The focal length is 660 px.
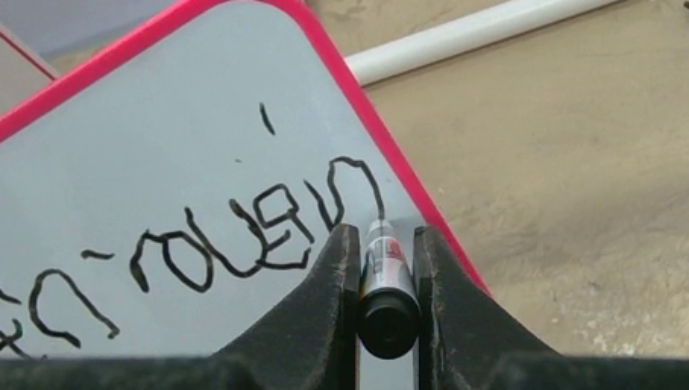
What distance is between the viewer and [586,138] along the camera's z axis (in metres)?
0.424

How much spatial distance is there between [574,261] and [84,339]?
10.83 inches

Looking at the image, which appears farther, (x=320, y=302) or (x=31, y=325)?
(x=31, y=325)

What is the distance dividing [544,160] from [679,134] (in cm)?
8.5

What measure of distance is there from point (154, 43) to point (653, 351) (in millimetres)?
299

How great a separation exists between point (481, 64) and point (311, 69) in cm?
32.4

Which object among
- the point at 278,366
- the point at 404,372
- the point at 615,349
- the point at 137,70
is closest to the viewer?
the point at 278,366

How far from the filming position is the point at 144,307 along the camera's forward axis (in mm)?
226

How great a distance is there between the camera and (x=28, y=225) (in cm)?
20.7

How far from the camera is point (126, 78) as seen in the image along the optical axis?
189 mm

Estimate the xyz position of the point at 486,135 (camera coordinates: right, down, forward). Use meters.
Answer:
(0.100, -0.042, 0.457)

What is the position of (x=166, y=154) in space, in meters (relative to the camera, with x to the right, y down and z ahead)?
(-0.053, -0.012, 0.201)

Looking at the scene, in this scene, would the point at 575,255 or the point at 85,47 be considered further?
the point at 85,47

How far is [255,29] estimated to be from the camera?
0.610 ft

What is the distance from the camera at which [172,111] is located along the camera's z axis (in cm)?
19.5

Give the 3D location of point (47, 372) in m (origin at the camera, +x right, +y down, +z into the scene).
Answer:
(-0.015, 0.009, 0.036)

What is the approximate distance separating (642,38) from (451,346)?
16.94 inches

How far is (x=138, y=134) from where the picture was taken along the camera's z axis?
197mm

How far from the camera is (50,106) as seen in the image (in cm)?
19.1

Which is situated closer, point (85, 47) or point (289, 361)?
point (289, 361)

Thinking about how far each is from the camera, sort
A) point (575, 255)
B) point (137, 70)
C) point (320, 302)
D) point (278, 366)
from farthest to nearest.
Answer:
point (575, 255)
point (137, 70)
point (320, 302)
point (278, 366)

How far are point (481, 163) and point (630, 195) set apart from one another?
10.1 cm

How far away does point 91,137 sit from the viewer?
0.644 feet
